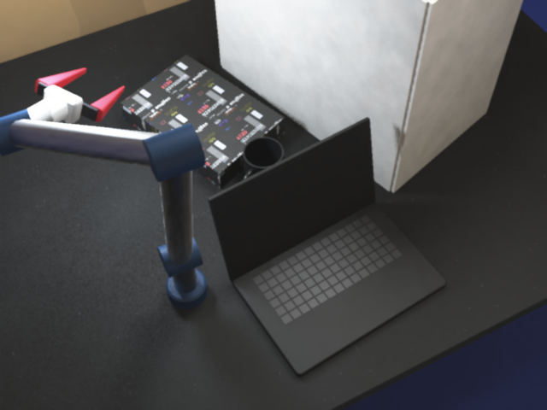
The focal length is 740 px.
Question: Estimate depth: the box at (208, 113).
Answer: 5.1 feet

Question: How much distance separates the camera from the laptop at (320, 250)?
Answer: 4.6 feet

Question: does the spot at pixel (207, 258) sit further than 2 feet away from the lens
Yes or no?
Answer: yes

Question: what depth is the spot at pixel (82, 395) at
Answer: 4.1 feet

Question: Estimate how far from the lens the spot at pixel (220, 61) is.
Answer: 5.6 feet

